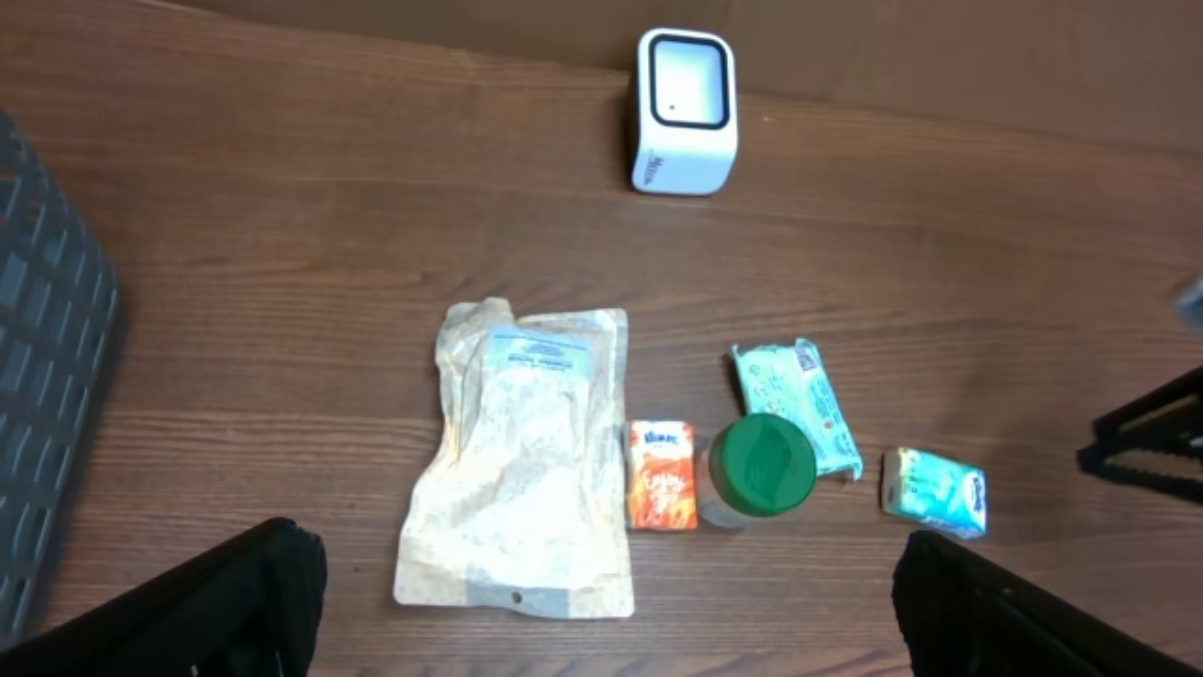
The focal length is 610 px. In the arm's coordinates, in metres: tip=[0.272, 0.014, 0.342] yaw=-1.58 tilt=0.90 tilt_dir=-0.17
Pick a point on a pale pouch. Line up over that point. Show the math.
Pale pouch: pixel (515, 529)
Where the gripper would land: (496, 603)
Error right in the image ≈ 0.009 m
Error up in the image ≈ 0.045 m
Image right, in the arm's axes = (cos(yaw), sin(yaw)) = (cos(-1.58), sin(-1.58)) = (-0.009, -1.000)
Image up, in the arm's axes = (-sin(yaw), cos(yaw)) = (1.000, -0.009)
Move = error right × image right + error up × image up = 0.009 × (-0.009, -1.000) + 0.045 × (1.000, -0.009) = (0.045, -0.009) m
New position = tip + move = (0.272, 0.014) + (0.045, -0.009) = (0.317, 0.005) m
Length of the move = √(0.045² + (-0.009)²) = 0.046 m
Lined up before moving (within 0.02 m)? 0.046 ≥ 0.02, so no
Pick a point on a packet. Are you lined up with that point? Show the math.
Packet: pixel (662, 501)
Where the gripper would land: (496, 603)
Error right in the image ≈ 0.109 m
Error up in the image ≈ 0.068 m
Image right, in the arm's axes = (cos(yaw), sin(yaw)) = (cos(-1.58), sin(-1.58)) = (-0.009, -1.000)
Image up, in the arm's axes = (-sin(yaw), cos(yaw)) = (1.000, -0.009)
Move = error right × image right + error up × image up = 0.109 × (-0.009, -1.000) + 0.068 × (1.000, -0.009) = (0.067, -0.110) m
New position = tip + move = (0.272, 0.014) + (0.067, -0.110) = (0.339, -0.096) m
Length of the move = √(0.067² + (-0.110)²) = 0.129 m
Lined up (within 0.02 m)? 0.129 ≥ 0.02, so no
